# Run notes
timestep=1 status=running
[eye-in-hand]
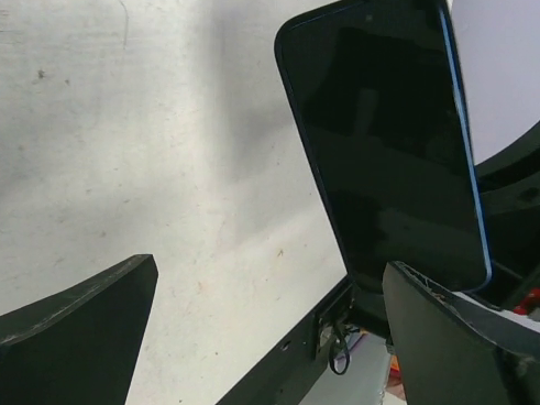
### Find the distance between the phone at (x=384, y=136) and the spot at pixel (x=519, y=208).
6.9 cm

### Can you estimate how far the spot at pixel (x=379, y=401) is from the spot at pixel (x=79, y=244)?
97.0 cm

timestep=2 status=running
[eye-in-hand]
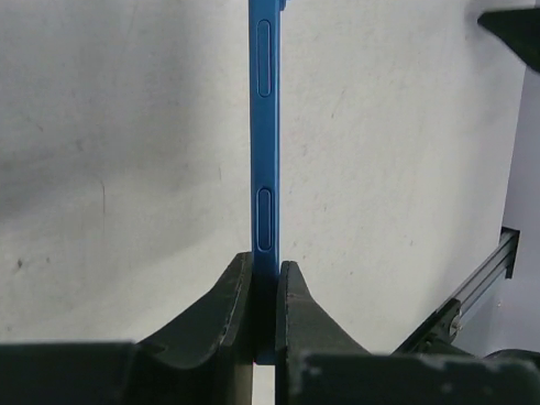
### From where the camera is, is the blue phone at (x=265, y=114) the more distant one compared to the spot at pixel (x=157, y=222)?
nope

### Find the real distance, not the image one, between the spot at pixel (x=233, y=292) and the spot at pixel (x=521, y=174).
67.4 cm

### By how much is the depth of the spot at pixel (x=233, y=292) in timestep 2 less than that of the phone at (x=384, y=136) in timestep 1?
8.7 cm

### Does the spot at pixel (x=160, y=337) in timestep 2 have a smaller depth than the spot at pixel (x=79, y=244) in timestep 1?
yep

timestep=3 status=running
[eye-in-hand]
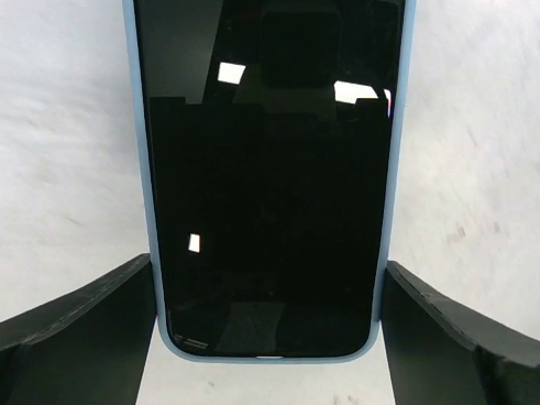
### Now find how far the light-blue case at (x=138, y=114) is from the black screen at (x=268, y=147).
3.5 cm

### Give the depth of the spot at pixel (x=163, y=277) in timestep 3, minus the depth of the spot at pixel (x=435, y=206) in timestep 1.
-7.1 cm

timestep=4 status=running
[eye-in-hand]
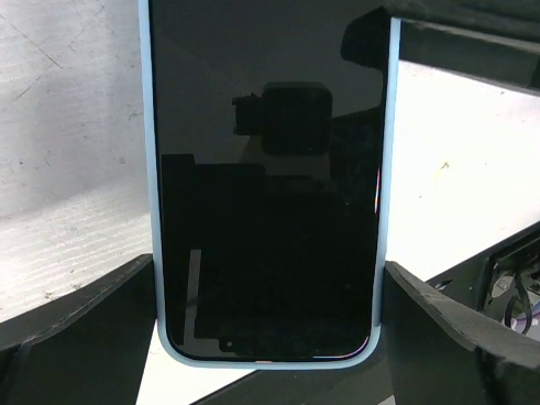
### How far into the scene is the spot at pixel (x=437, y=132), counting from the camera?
26.9 cm

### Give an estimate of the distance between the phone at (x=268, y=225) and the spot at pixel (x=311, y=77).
4.2 cm

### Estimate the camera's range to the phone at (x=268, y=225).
12.3 cm

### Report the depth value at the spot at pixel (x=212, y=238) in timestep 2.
25.4 cm

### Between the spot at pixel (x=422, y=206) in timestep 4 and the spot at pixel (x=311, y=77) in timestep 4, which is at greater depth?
the spot at pixel (x=422, y=206) in timestep 4

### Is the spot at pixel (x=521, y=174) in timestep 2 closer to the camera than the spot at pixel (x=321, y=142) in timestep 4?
nope

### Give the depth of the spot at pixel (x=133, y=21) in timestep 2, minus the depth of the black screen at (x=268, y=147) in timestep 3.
7.8 cm

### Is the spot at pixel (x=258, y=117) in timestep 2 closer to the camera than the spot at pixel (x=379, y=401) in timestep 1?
yep

